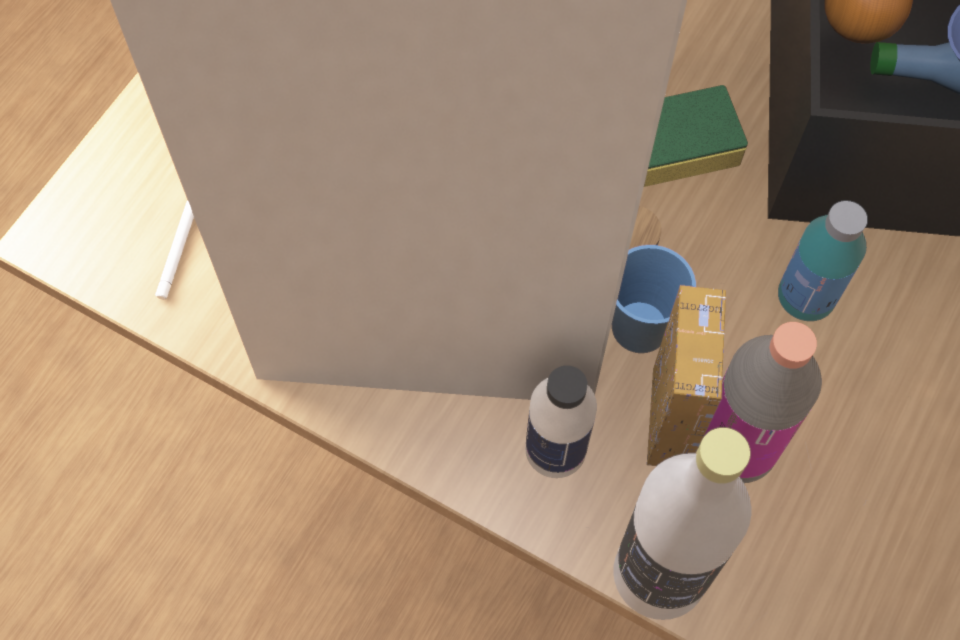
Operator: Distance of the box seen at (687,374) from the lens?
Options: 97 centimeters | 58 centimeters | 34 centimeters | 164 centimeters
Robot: 97 centimeters
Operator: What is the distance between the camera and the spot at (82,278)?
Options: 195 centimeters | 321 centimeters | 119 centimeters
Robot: 119 centimeters
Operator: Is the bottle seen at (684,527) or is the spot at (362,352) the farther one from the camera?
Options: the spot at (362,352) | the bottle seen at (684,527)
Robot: the spot at (362,352)
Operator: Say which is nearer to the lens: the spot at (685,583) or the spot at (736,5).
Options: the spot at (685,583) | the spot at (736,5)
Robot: the spot at (685,583)
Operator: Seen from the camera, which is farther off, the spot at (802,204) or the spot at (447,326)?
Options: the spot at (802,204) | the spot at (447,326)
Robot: the spot at (802,204)
